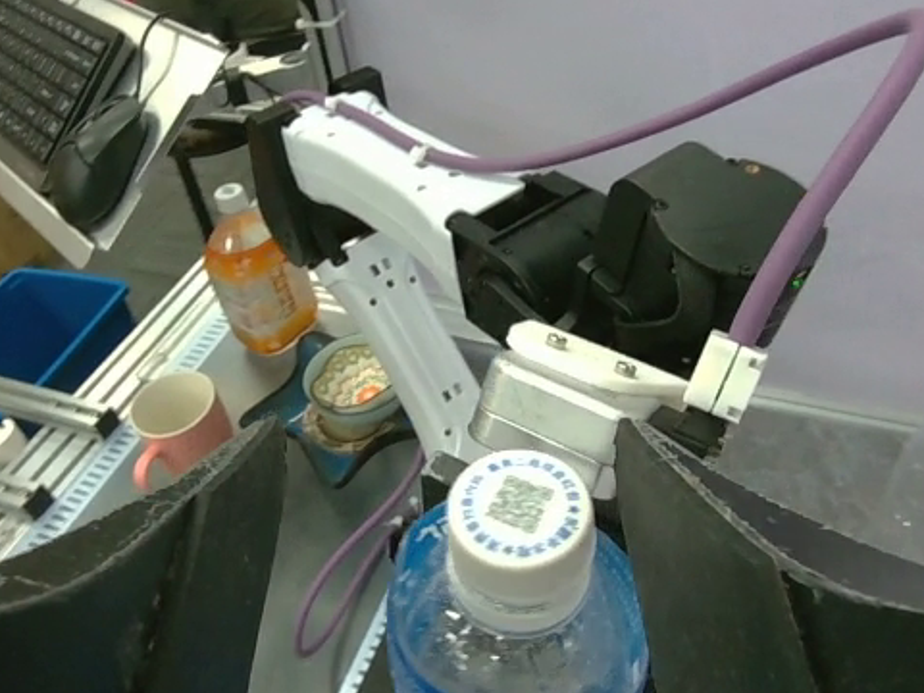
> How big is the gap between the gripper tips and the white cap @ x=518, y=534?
2.2 centimeters from the fingertips.
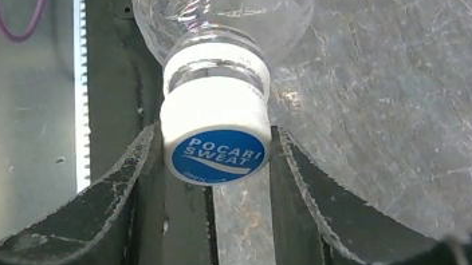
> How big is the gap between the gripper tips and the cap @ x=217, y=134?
1.8 centimeters from the fingertips.
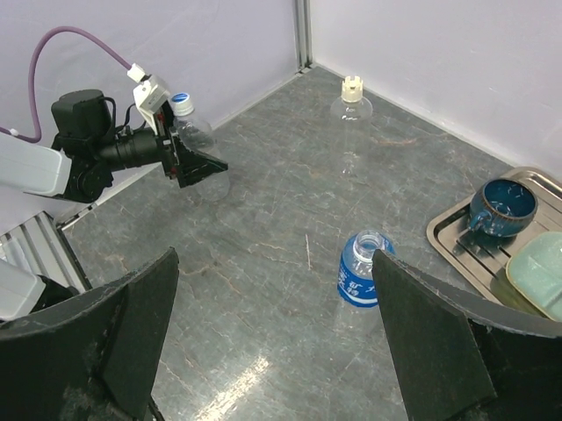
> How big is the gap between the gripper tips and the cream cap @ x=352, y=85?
44.5 centimeters from the fingertips.
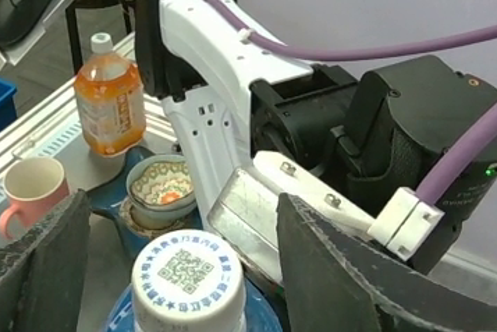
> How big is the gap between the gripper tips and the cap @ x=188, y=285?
2.1 centimeters from the fingertips.
